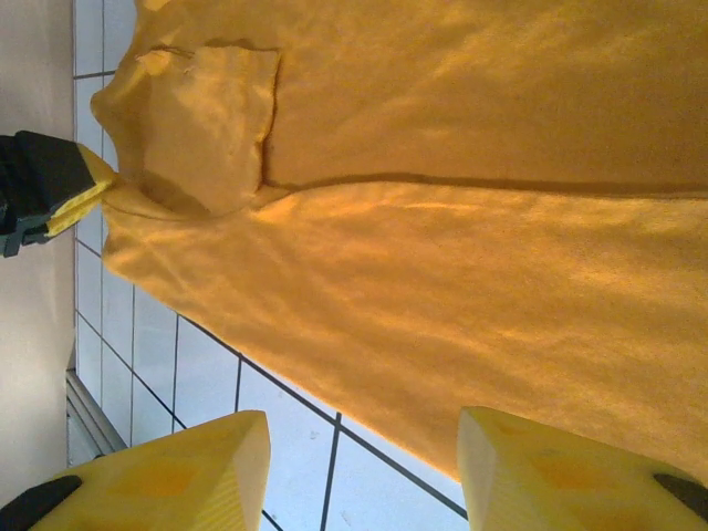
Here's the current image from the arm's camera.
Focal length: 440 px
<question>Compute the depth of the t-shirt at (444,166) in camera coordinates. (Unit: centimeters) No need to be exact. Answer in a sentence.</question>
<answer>I'd estimate 18 centimeters.</answer>
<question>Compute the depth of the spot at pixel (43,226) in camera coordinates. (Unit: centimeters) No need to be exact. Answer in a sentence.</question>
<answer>I'd estimate 34 centimeters.</answer>
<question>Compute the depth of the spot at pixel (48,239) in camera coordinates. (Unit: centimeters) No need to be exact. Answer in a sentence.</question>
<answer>I'd estimate 35 centimeters.</answer>
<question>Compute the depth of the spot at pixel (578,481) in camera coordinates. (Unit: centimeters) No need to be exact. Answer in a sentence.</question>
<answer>I'd estimate 6 centimeters.</answer>
